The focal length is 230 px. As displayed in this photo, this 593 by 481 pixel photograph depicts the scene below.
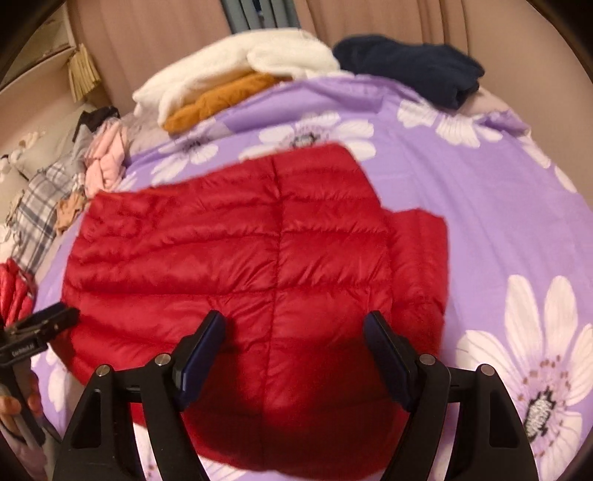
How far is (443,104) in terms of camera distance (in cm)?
29.0

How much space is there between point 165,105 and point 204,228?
505mm

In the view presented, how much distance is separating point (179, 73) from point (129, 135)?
17.74 inches

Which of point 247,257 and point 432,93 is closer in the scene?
point 247,257

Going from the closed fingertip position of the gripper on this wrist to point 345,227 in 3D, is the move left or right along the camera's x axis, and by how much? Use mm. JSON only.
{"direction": "right", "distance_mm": 29}

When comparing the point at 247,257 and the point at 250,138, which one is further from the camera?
the point at 250,138

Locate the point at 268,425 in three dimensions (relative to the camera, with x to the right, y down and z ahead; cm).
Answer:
(-1.2, 8.0, 8.2)

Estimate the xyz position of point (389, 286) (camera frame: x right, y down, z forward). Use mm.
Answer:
(51, 18, 116)

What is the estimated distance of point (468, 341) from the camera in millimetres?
120

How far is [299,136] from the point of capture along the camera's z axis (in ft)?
1.208

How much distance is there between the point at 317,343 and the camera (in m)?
0.103

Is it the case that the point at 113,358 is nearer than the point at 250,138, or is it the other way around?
the point at 113,358

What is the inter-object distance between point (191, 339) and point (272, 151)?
13.41 inches

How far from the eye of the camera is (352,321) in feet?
0.351

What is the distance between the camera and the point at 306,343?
0.337 feet

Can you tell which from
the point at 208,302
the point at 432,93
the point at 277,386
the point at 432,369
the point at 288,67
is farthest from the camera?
the point at 288,67

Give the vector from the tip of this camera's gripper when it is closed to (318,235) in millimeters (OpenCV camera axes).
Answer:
(12, -47, 6)

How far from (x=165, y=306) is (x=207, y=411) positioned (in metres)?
0.065

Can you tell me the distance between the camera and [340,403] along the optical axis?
0.086 meters

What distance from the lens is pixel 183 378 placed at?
0.210 ft

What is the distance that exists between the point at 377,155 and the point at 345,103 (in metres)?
0.188

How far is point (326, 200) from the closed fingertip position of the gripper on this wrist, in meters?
0.079

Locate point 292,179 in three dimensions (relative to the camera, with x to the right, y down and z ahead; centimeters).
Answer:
(-0.3, -5.8, 17.2)

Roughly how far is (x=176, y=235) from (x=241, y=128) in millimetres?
394

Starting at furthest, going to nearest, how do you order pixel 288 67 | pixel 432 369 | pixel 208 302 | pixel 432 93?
pixel 288 67 > pixel 432 93 > pixel 208 302 > pixel 432 369

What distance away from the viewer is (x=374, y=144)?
30.1 cm

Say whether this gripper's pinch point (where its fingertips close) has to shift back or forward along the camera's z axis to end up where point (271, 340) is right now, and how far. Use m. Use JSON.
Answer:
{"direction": "back", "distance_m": 0.025}
